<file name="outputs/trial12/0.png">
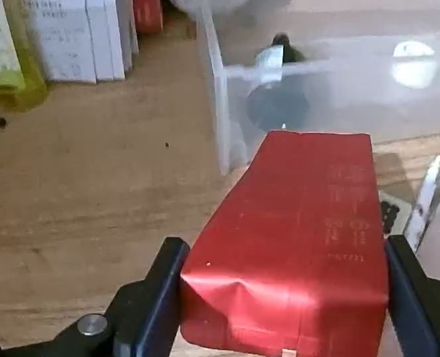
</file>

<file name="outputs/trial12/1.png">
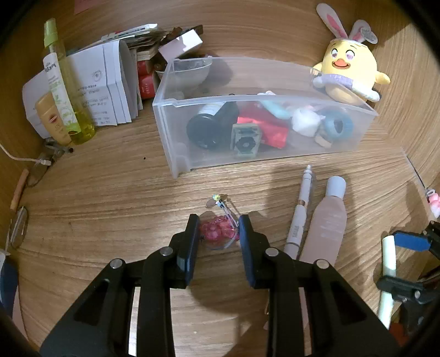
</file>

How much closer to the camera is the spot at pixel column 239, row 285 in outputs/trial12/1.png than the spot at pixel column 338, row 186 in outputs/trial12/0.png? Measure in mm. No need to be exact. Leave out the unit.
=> 42
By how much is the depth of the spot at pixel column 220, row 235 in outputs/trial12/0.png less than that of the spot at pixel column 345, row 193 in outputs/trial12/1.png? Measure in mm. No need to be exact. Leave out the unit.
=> 34
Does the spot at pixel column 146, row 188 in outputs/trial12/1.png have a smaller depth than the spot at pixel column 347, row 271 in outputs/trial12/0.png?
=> nope
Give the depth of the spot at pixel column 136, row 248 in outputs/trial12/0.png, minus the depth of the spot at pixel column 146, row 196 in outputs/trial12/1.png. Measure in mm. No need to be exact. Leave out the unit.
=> 84
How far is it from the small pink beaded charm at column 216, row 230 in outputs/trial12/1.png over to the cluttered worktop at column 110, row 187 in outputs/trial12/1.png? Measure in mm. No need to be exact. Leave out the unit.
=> 120
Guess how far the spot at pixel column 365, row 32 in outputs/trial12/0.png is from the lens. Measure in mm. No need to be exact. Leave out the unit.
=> 368
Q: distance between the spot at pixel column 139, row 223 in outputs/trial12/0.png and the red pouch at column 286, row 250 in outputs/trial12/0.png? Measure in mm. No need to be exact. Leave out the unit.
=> 150
